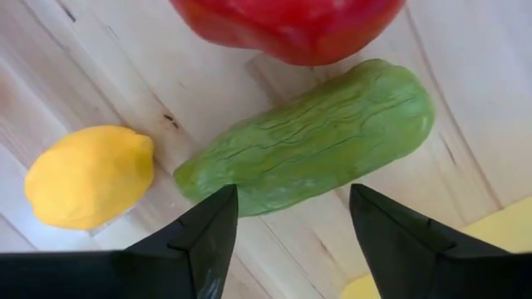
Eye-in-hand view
Does `assert z(the green cucumber) <= z(the red bell pepper at (x=290, y=20))` pass, with z the distance along the camera's optical axis? no
If a horizontal line sweeps down the photo from its top edge, which would it touch first, the red bell pepper at (x=290, y=20) or the green cucumber? the red bell pepper
